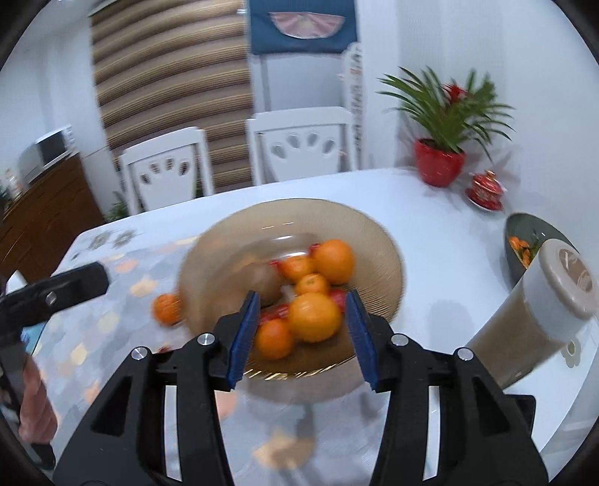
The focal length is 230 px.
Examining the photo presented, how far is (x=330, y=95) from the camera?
37.55 inches

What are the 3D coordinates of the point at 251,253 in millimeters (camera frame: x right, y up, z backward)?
(-75, -21, -352)

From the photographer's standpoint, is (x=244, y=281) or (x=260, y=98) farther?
(x=260, y=98)

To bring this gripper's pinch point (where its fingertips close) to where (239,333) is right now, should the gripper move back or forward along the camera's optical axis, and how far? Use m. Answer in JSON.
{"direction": "back", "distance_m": 0.047}

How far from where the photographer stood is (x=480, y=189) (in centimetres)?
42.2

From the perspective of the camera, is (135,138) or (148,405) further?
(135,138)

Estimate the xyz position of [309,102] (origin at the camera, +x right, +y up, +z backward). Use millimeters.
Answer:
(48, 655, -964)

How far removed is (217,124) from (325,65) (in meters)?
0.974

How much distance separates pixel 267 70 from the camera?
838mm

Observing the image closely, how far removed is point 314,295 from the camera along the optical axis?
0.785ft

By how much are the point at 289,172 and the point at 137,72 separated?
155.9 cm

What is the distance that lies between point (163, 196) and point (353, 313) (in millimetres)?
855

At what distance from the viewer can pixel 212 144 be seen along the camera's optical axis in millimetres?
1577

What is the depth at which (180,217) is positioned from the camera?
511 millimetres

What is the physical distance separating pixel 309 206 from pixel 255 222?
87 mm

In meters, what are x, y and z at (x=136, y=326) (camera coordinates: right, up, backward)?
(-0.244, -0.129, -0.265)

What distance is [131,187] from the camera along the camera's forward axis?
70.2 centimetres

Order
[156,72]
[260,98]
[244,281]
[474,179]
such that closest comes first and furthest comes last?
1. [244,281]
2. [474,179]
3. [260,98]
4. [156,72]

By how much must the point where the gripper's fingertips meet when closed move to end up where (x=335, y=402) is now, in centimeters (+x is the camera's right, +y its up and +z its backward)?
(3.5, -12.8, -6.1)

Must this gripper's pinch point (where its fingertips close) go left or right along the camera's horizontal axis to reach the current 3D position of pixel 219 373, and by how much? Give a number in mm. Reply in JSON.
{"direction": "left", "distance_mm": 26}

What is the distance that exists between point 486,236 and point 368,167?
1.748 feet

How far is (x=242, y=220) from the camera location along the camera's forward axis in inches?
13.56

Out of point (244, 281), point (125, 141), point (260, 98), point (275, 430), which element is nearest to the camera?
point (275, 430)

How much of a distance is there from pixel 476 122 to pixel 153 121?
6.244ft

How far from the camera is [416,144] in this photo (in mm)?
535

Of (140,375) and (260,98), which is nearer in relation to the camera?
(140,375)

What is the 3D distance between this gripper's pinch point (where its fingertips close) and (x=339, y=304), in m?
0.131
